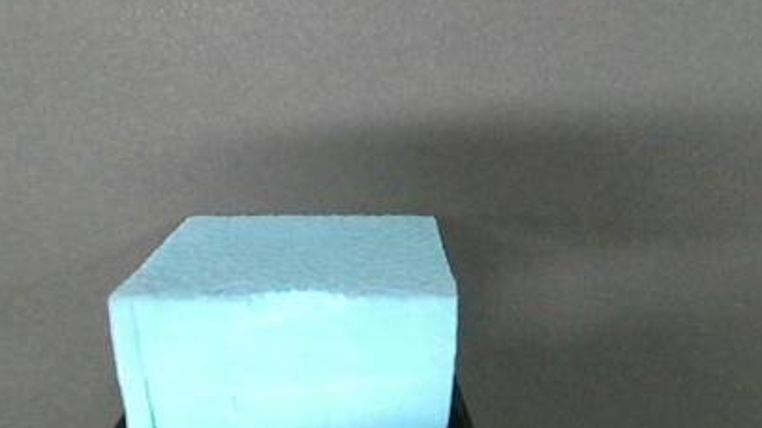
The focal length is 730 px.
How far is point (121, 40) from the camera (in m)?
0.17
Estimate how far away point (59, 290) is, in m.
0.18
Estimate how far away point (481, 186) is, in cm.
16.8
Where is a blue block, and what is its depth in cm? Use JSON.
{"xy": [288, 342], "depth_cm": 11.9}
